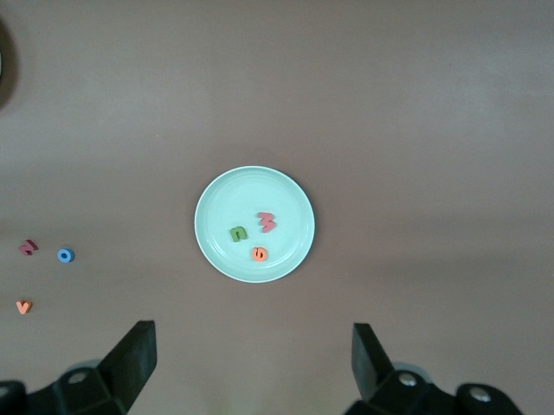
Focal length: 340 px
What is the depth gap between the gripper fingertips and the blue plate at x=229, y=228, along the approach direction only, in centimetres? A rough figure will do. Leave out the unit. 41
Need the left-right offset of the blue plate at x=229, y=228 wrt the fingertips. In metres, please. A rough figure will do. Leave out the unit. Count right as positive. -0.07
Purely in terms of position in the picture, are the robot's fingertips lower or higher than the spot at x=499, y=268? lower
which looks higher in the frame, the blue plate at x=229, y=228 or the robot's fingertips the blue plate at x=229, y=228
